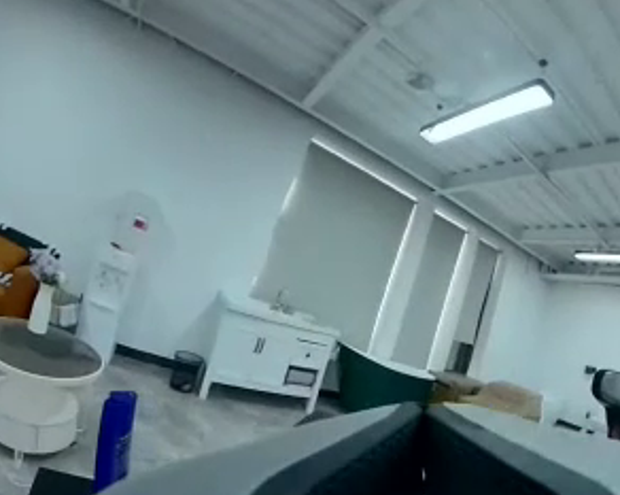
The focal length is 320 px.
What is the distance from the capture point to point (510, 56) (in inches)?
62.09

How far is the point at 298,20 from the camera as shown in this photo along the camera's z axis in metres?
2.193

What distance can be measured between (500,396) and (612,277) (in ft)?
9.194

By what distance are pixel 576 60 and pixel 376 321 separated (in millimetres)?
3222

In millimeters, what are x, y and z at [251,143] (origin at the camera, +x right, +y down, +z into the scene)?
(-583, -982, 3112)

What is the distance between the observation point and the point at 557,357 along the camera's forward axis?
391.1 cm

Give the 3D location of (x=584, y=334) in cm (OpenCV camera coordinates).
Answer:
(407.0, 141.2, 358.8)

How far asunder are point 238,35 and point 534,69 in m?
2.450

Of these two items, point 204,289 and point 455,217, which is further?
point 455,217

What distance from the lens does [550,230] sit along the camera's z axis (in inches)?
139.98

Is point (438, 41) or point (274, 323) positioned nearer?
point (438, 41)

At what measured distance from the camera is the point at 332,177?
135.24 inches

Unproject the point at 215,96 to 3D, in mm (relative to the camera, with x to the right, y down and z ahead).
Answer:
(-938, -1382, 2966)

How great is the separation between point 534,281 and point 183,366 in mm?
5050

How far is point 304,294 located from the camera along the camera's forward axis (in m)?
3.329

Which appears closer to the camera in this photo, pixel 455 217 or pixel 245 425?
pixel 245 425

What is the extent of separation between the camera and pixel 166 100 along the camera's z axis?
2819 millimetres

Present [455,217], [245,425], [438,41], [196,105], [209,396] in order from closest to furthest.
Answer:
[438,41] < [245,425] < [209,396] < [196,105] < [455,217]

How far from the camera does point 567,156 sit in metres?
2.065

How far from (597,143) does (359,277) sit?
2726 mm

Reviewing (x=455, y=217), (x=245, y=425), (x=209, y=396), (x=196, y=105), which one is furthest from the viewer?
(x=455, y=217)

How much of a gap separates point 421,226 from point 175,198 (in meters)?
2.720

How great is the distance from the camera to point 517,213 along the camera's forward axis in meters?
3.626
